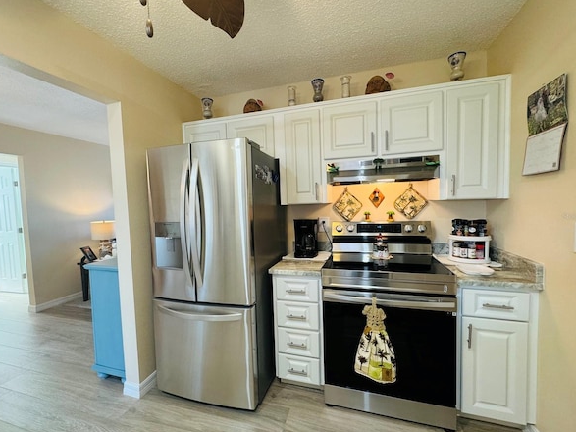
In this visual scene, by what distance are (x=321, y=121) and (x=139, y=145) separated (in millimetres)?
1443

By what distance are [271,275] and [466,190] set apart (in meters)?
1.55

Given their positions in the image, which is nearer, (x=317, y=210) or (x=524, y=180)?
(x=524, y=180)

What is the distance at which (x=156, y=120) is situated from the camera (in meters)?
2.12

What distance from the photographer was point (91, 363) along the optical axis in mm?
2296

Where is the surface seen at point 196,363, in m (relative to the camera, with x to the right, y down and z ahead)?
(-0.64, 1.04, 1.76)

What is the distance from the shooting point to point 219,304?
1.71 m

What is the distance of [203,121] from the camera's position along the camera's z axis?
7.56 feet

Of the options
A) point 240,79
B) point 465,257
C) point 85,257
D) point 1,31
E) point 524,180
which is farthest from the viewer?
point 85,257

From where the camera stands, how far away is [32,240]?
3464 mm

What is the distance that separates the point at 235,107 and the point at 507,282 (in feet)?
8.55

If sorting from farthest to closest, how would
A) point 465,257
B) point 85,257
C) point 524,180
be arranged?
point 85,257
point 465,257
point 524,180

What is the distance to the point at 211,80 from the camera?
7.51 feet

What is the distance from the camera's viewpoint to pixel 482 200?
205 cm

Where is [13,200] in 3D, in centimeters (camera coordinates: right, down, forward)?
(-441, -24, 398)

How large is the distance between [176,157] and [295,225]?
106 centimetres

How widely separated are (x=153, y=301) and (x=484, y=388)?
88.7 inches

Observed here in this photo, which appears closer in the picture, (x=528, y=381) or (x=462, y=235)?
(x=528, y=381)

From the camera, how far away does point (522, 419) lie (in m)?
1.44

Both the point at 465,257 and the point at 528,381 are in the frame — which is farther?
the point at 465,257

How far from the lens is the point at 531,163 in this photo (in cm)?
144

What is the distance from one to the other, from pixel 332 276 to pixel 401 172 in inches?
36.9

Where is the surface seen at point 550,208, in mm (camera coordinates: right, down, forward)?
(1362, -38, 1312)
